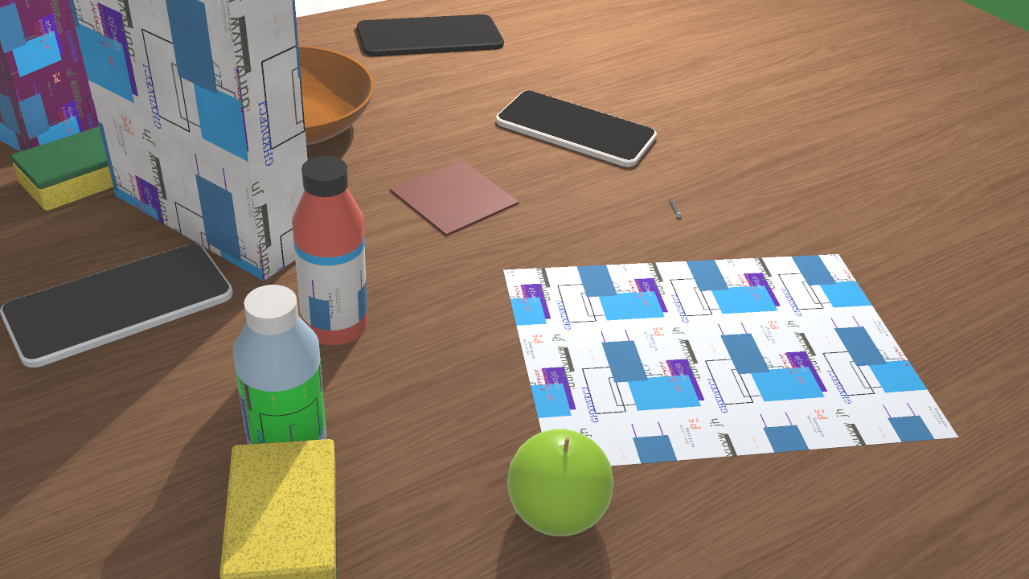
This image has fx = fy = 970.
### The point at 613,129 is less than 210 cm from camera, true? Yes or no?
Yes.

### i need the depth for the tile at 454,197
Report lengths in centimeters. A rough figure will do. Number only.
87

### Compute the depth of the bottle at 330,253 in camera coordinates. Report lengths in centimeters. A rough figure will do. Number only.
66

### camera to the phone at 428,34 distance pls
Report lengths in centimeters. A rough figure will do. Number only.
109

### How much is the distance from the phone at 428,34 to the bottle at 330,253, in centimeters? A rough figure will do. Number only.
51

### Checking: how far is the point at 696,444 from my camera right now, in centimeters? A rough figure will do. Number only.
67

